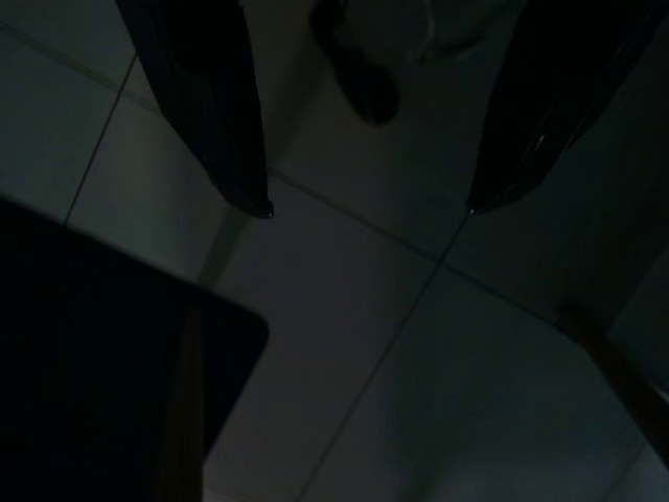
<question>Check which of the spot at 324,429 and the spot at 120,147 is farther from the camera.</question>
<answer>the spot at 324,429</answer>
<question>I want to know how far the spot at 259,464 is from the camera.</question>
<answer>834 mm</answer>
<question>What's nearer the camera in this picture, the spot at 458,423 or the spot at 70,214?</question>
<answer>the spot at 70,214</answer>
